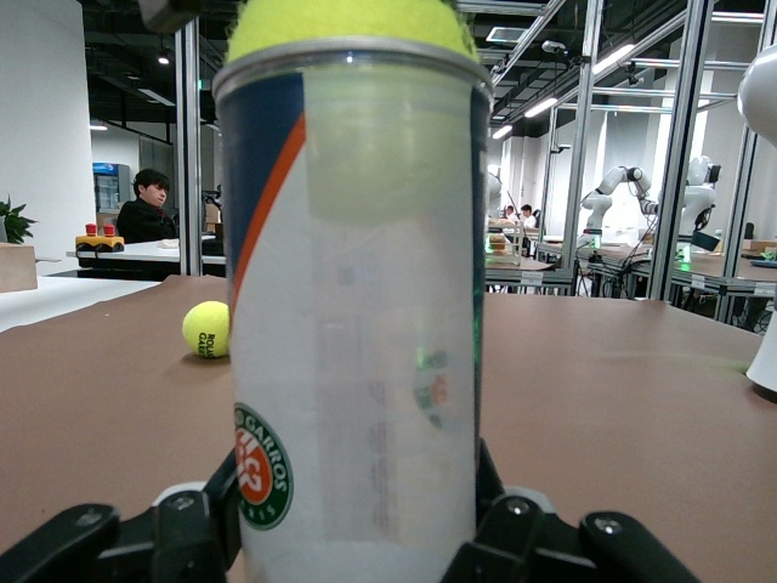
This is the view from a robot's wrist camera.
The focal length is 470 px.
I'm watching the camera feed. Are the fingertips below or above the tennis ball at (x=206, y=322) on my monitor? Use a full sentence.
The fingertips appear below the tennis ball at (x=206, y=322) in the 2D image.

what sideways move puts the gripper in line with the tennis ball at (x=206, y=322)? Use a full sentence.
The horizontal offset in the image from the tool tip to the tennis ball at (x=206, y=322) is 20.7 centimeters to the left.

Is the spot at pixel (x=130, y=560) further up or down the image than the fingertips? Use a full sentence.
In the image, the spot at pixel (x=130, y=560) appears further down.

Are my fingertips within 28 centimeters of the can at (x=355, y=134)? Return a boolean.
true

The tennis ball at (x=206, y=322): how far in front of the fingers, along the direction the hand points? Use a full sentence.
The fingertips would draw level with the tennis ball at (x=206, y=322) after a forward move of 38.6 centimeters.

